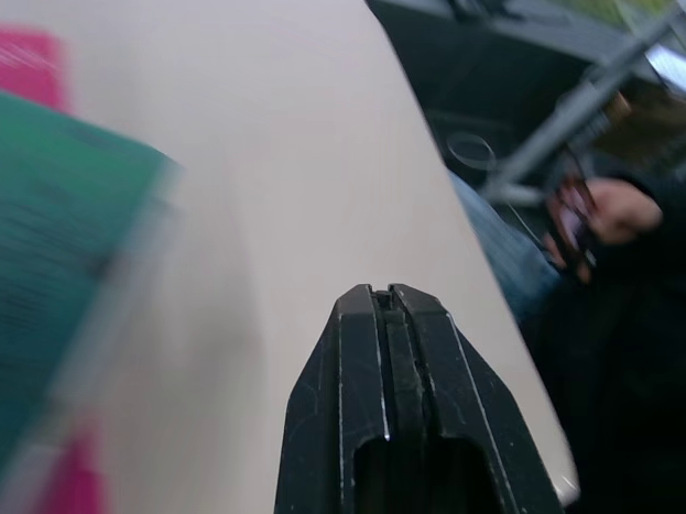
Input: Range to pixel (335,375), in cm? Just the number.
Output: 6.5
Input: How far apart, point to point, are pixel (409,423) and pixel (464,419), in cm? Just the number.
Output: 0.7
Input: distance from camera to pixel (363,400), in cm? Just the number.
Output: 6.0
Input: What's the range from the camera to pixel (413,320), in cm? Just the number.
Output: 7.3
